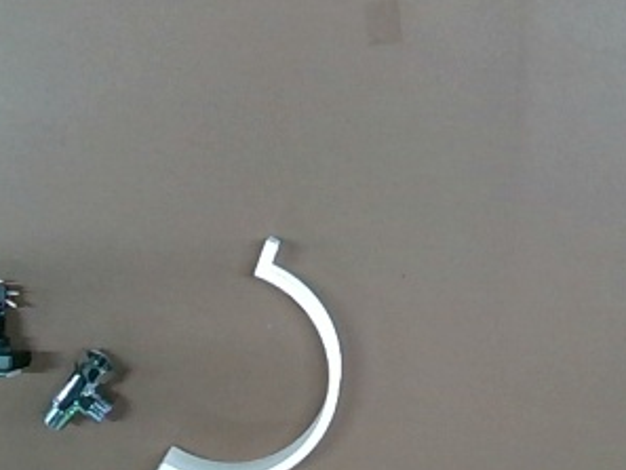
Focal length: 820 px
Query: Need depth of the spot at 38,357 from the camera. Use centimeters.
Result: 59.5 cm.
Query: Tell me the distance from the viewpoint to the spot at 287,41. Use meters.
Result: 0.553 m.
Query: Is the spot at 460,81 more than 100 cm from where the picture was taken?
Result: No.
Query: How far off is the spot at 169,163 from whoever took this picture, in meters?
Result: 0.570 m.
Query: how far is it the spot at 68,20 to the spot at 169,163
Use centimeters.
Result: 11.9 cm.
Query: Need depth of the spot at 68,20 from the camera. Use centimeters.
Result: 56.1 cm.
